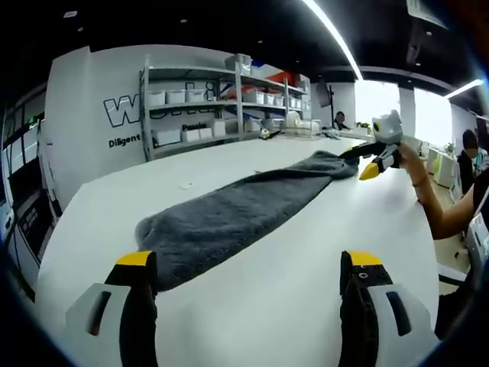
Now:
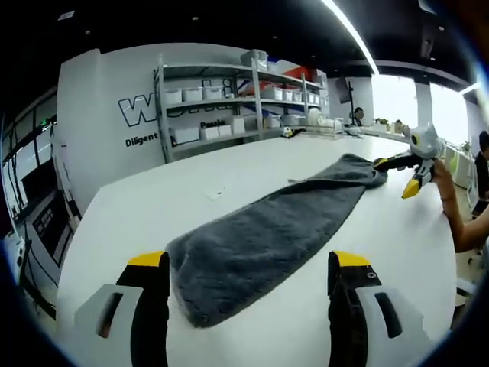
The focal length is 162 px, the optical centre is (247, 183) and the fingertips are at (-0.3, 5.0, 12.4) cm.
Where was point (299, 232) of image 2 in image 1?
[257, 211]
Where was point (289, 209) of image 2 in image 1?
[251, 194]
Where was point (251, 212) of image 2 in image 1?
[215, 196]
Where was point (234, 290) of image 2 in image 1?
[190, 256]
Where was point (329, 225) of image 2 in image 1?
[289, 206]
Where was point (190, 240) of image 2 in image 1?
[157, 217]
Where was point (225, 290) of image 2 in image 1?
[181, 255]
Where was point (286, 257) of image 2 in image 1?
[241, 230]
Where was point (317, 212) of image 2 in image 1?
[279, 197]
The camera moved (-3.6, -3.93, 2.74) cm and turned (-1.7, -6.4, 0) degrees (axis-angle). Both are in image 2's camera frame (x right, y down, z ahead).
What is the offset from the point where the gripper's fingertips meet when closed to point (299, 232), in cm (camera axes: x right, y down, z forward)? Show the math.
Match in image 1: (257, 211)
Lens distortion: too large to triangulate
Depth ~ 24.9 cm
Right of the camera ~ 8.5 cm
Down from the camera ~ 8.0 cm
Offset = (right, down, depth) - fingertips = (8.5, 8.0, 24.9) - (-0.3, 5.0, 12.4) = (8.8, 3.0, 12.5) cm
Between the fingers? no
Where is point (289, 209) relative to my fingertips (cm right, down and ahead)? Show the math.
Match in image 1: (251, 194)
Lens distortion: small
Without the rotation = (251, 194) rotated by (1.7, 6.4, 0) degrees = (269, 189)
Shift in x = 269 - 289 = -20 px
Pixels from centre = 269 - 247 = 22 px
Depth = (focal length * move right - pixels from centre * move ahead) / shift = (162 * (-3.6) - 22 * 2.74) / (-20) = (-583.2 - 60.28) / (-20) = -643.48 / (-20) = 32.2 cm
Right of the camera ~ 8.5 cm
Down from the camera ~ 5.4 cm
Offset = (right, down, depth) - fingertips = (8.5, 5.4, 32.2) - (-0.3, 5.0, 12.4) = (8.8, 0.4, 19.8) cm
Between the fingers? no
